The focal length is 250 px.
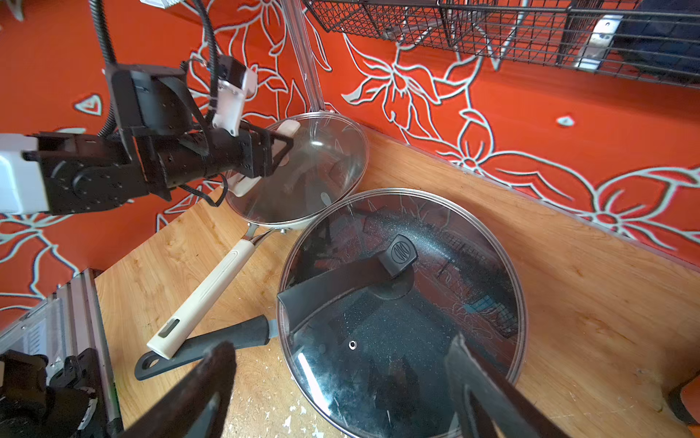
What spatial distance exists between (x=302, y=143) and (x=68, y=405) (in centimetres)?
56.8

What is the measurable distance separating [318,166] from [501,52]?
1.255 feet

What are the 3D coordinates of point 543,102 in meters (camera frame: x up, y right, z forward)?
(0.160, 0.311, 0.377)

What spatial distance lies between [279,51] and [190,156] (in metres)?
0.491

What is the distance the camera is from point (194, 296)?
337 millimetres

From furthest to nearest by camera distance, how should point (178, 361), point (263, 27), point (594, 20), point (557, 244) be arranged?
point (263, 27) → point (557, 244) → point (178, 361) → point (594, 20)

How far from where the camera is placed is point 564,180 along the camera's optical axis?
1.377ft

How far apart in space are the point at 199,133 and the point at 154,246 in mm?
398

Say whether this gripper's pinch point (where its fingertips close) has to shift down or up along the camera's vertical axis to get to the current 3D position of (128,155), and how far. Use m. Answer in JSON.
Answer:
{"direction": "up", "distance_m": 0.109}

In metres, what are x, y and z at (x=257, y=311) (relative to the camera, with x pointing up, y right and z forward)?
(-0.161, -0.149, 0.432)

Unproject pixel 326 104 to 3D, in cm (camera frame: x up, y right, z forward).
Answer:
(33.0, -5.2, 80.2)

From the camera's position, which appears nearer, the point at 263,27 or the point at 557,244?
the point at 557,244

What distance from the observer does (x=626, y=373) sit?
0.967 feet

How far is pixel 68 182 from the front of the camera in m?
0.231

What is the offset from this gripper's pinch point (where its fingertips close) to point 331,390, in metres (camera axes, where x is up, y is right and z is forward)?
(-0.127, -0.013, 0.168)

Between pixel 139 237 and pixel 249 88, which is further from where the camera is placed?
pixel 139 237

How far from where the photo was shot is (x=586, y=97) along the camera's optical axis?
0.339 metres

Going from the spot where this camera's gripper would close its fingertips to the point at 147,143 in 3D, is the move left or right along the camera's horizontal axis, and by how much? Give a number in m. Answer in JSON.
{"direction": "left", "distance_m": 0.213}

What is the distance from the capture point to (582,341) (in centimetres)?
32.1

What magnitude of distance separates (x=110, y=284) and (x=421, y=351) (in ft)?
2.109

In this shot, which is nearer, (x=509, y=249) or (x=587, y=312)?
(x=587, y=312)

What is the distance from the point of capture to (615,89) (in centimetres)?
31.6

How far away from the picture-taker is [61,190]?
0.751 feet

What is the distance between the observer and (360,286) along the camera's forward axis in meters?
0.259

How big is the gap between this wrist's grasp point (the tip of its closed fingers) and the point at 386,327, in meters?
0.207

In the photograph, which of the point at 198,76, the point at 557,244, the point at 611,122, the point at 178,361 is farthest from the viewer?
the point at 198,76

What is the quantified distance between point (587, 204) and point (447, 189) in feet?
0.724
